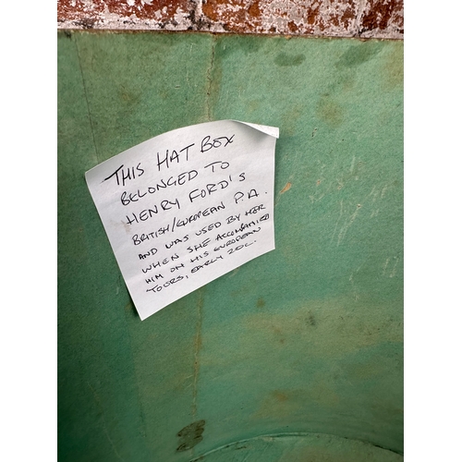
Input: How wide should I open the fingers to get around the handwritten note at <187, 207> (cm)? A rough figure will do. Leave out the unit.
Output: 9
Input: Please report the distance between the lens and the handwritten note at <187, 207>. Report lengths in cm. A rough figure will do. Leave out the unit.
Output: 28
